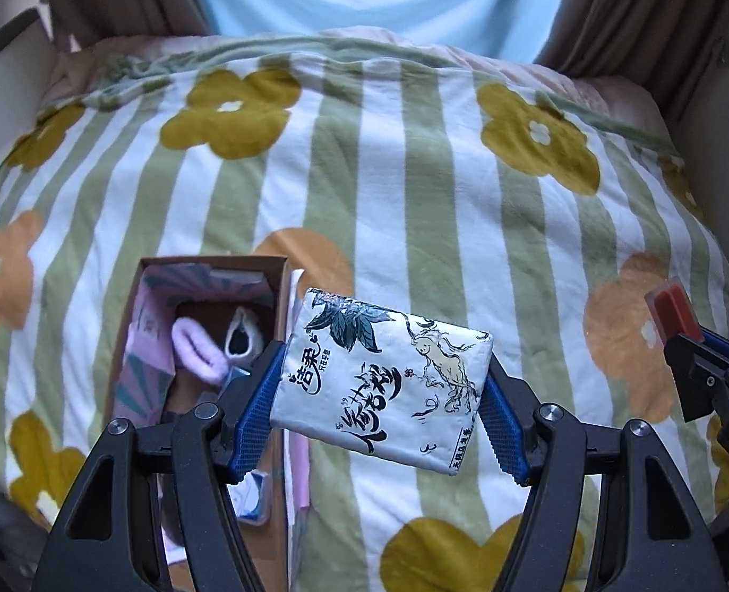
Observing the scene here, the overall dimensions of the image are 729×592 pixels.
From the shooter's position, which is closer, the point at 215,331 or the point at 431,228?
the point at 215,331

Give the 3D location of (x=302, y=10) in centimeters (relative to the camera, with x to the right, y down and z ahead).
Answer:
(-18.8, -79.5, 65.2)

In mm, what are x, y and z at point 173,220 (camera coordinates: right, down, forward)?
(-264, -98, 389)

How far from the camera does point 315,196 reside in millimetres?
426

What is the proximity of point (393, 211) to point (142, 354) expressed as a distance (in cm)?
35.0

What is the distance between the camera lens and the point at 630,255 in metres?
0.399

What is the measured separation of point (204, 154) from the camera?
418 millimetres

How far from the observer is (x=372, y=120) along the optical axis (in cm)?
46.1

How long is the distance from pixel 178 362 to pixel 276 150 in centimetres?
31.6

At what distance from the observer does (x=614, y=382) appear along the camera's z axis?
1.136 ft

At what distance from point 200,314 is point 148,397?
4.66 inches

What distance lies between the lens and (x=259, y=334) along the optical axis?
327 mm

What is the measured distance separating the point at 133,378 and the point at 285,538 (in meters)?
0.199

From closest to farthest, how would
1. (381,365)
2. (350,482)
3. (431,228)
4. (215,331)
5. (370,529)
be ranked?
(381,365)
(370,529)
(350,482)
(215,331)
(431,228)

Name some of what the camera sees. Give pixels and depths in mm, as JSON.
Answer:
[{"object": "open cardboard box", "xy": [130, 343], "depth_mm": 253}, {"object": "white tissue pack", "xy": [385, 381], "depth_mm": 78}, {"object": "striped blanket", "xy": [432, 195], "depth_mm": 428}]

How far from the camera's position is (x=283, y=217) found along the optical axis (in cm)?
41.0

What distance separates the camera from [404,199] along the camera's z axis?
1.407 feet

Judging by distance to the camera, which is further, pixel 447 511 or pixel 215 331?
pixel 215 331
